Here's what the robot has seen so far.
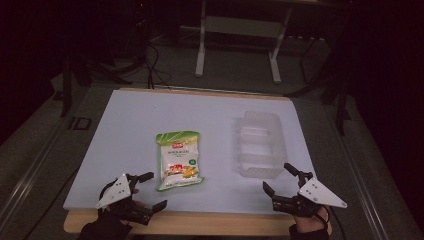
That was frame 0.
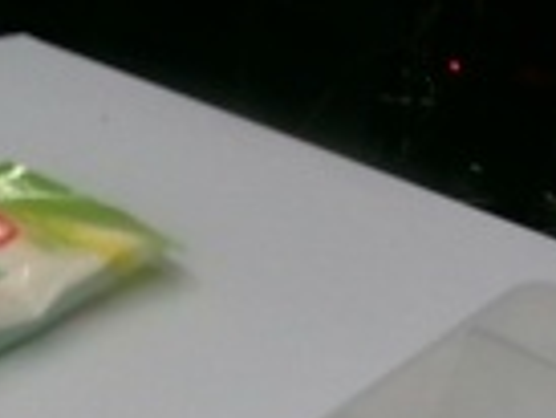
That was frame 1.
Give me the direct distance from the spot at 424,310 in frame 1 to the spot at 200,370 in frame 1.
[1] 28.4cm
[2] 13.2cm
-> 2
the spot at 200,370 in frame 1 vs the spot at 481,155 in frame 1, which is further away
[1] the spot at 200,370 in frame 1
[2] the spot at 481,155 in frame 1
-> 2
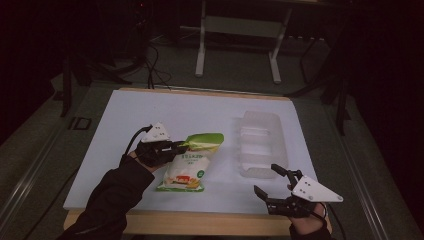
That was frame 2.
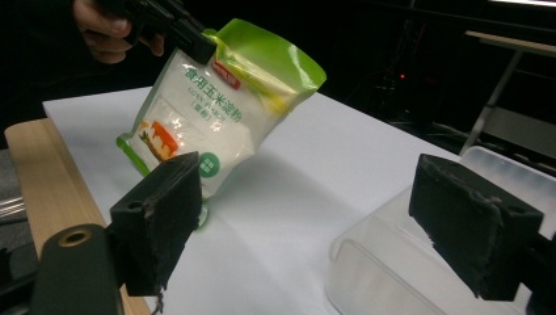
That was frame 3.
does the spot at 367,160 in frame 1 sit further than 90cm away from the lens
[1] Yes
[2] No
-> 1
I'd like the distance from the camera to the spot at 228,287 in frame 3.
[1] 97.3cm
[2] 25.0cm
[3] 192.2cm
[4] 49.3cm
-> 2
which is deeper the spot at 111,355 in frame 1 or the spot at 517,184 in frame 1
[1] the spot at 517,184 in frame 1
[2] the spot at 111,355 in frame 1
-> 1
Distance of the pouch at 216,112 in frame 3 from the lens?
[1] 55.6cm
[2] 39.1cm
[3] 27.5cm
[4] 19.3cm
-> 3
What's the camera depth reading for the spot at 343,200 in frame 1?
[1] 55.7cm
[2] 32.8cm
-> 1
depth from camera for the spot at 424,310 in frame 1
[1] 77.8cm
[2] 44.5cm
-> 2
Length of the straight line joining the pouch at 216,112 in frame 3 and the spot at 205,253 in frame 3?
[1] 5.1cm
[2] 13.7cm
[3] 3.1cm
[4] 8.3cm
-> 2
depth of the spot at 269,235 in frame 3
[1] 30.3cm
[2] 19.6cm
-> 1
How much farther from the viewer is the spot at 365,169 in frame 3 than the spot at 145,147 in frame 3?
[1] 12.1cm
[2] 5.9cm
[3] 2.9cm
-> 1
